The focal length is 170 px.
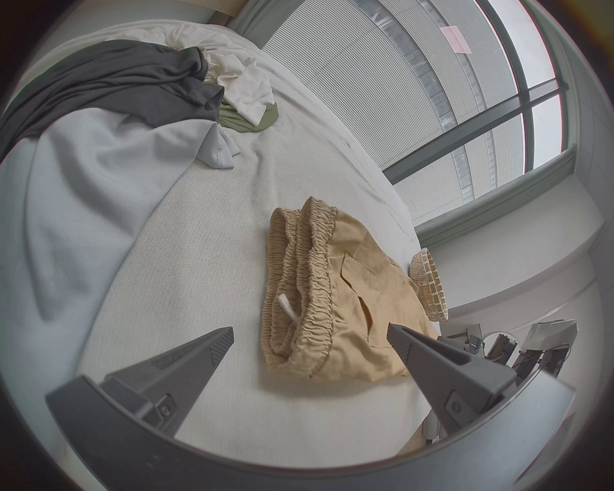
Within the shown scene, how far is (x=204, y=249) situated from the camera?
0.120m

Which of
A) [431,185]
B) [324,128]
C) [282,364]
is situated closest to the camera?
[282,364]

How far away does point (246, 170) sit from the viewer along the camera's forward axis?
0.181 meters

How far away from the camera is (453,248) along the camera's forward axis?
4.931 feet

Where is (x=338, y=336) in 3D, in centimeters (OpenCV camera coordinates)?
(2.5, 7.0, 11.7)

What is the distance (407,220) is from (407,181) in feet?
1.515

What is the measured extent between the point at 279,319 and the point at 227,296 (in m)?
0.045

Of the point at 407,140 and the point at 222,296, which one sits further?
the point at 407,140

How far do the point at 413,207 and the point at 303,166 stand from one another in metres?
1.608

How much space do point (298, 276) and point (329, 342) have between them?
56 mm

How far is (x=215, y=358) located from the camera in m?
0.066

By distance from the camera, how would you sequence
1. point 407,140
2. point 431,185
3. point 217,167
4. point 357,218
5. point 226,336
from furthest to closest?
point 431,185
point 407,140
point 357,218
point 217,167
point 226,336

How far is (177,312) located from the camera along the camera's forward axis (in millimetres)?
89

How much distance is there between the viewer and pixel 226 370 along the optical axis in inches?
3.69

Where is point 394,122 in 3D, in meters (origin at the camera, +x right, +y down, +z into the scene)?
(0.637, -0.895, 0.936)

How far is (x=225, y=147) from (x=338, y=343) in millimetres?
215

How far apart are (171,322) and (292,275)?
9.6 centimetres

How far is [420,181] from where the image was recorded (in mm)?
1215

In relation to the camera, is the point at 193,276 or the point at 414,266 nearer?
the point at 193,276

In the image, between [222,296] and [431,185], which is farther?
[431,185]

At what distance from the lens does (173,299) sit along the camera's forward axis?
0.299 ft

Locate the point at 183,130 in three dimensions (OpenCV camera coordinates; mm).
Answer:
(-104, -97, 102)

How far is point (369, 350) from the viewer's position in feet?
0.426
